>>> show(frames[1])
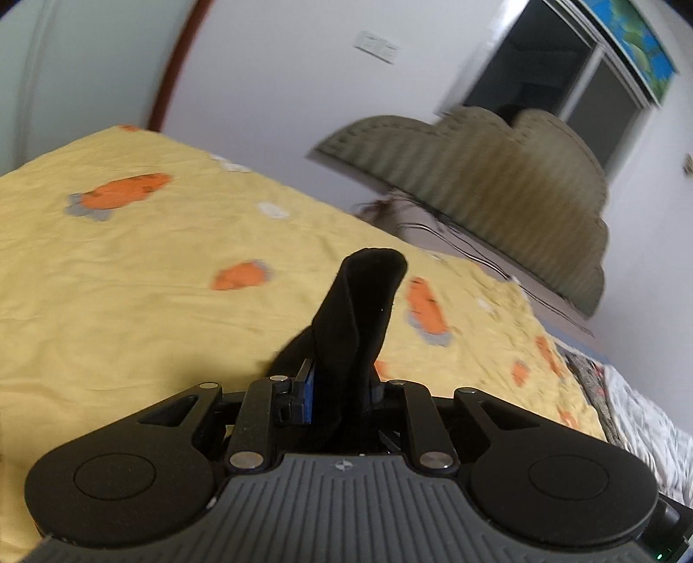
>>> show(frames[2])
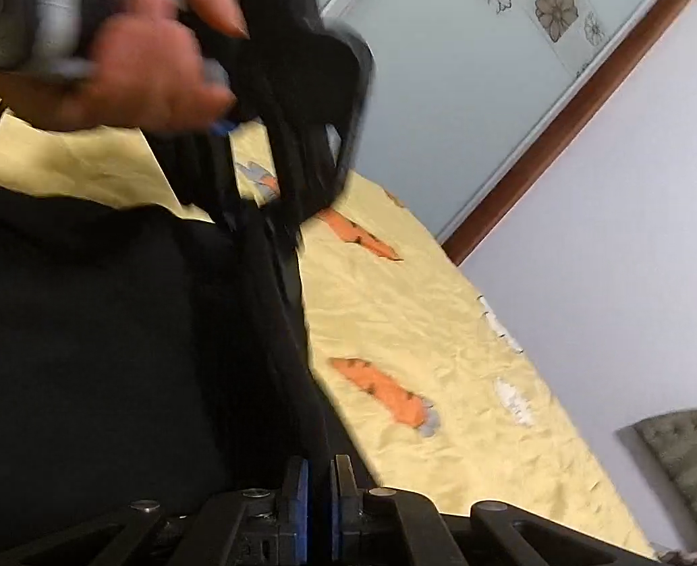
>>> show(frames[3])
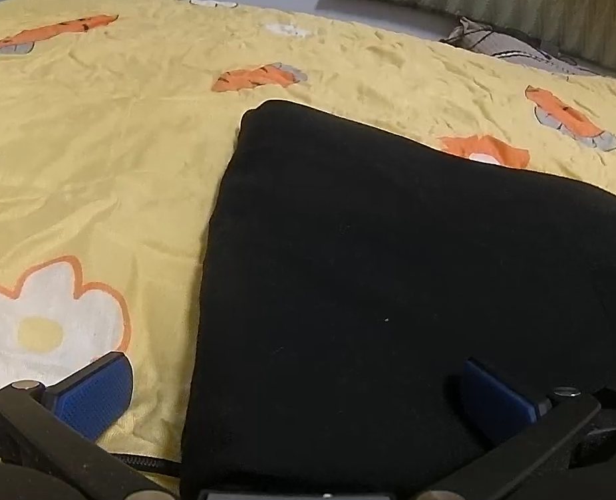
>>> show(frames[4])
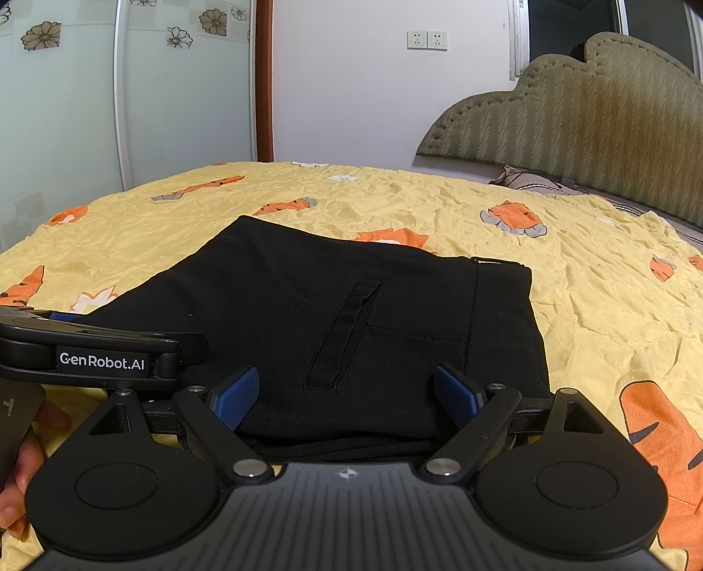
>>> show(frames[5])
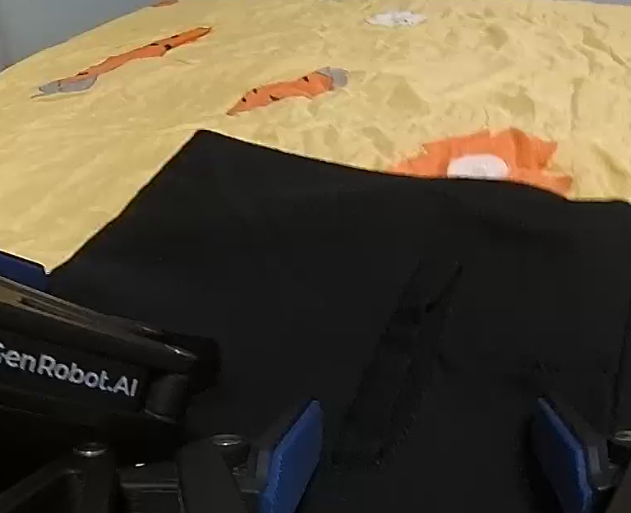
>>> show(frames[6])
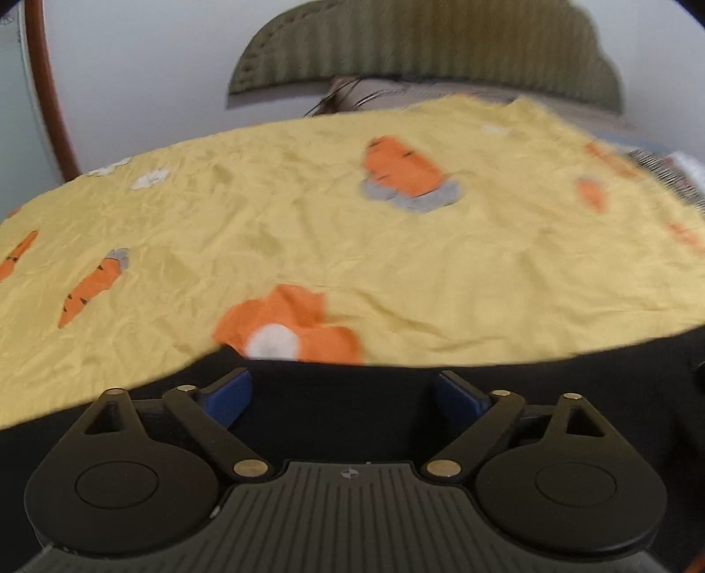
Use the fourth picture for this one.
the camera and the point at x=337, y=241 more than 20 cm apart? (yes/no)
yes

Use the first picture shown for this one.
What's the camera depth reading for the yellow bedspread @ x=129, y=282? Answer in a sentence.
The estimated depth of the yellow bedspread @ x=129, y=282 from the camera is 31.2 cm.

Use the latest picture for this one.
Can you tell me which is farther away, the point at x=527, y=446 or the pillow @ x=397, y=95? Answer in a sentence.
Between the pillow @ x=397, y=95 and the point at x=527, y=446, the one that lies farther from the camera is the pillow @ x=397, y=95.

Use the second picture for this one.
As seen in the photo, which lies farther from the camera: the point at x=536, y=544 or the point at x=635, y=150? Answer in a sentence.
Between the point at x=536, y=544 and the point at x=635, y=150, the greater distance from the camera belongs to the point at x=635, y=150.

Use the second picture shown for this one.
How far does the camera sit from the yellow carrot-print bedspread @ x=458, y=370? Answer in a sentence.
Seen from the camera, the yellow carrot-print bedspread @ x=458, y=370 lies at a depth of 47.2 cm.

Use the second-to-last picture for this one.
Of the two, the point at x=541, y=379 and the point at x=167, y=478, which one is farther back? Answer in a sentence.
Out of the point at x=541, y=379 and the point at x=167, y=478, the one further from the camera is the point at x=541, y=379.

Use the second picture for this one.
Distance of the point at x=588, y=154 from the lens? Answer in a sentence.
From where the picture was taken, the point at x=588, y=154 is about 130.3 cm away.

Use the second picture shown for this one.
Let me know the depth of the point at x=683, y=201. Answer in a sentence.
The distance between the lens and the point at x=683, y=201 is 109.7 cm.

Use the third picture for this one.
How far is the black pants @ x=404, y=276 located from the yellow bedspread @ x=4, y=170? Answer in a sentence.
The 3D distance between the black pants @ x=404, y=276 and the yellow bedspread @ x=4, y=170 comes to 19.7 cm.

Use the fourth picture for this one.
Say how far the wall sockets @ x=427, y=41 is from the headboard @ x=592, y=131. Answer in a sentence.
The wall sockets @ x=427, y=41 and the headboard @ x=592, y=131 are 76.9 cm apart.

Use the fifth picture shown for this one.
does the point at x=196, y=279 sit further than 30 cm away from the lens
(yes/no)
no

